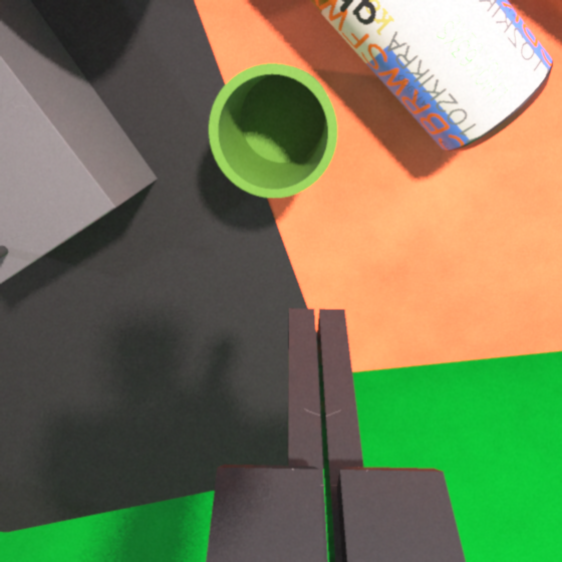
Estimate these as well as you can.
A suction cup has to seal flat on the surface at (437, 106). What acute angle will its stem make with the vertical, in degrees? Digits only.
46

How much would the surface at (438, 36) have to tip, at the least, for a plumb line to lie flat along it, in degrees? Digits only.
81

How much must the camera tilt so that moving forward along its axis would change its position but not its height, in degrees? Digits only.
65

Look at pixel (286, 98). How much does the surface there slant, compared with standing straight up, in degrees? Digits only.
90

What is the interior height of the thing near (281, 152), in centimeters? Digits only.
5.5

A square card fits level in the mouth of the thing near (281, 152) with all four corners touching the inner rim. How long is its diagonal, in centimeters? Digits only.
4.4

